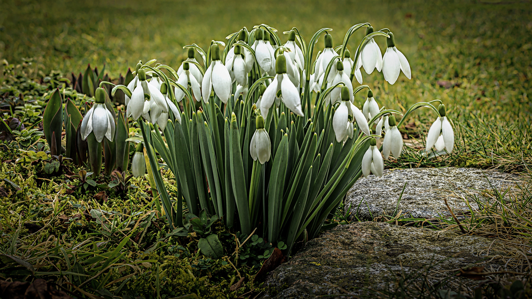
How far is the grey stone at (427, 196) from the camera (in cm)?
103.9
